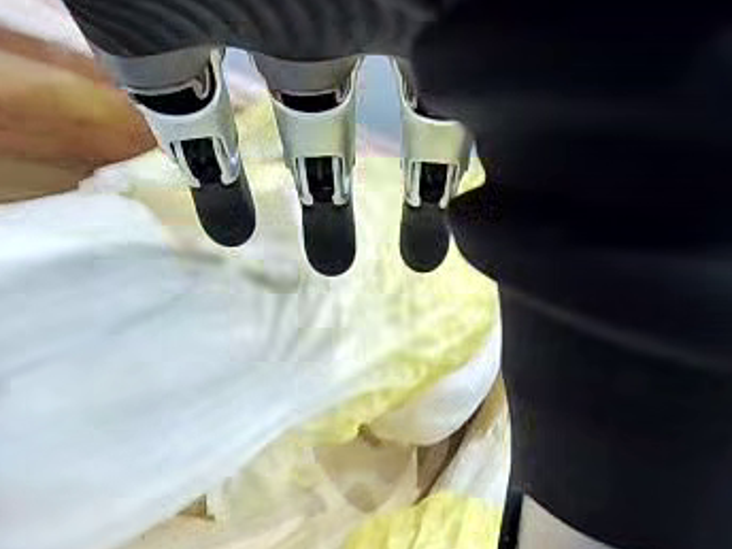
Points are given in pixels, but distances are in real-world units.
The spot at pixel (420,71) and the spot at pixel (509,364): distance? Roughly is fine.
0.03 m
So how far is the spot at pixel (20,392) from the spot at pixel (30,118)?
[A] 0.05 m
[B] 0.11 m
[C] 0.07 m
[C]
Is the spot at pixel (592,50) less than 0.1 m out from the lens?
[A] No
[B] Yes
[B]
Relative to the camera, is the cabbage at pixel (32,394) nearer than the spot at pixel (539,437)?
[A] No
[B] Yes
[A]
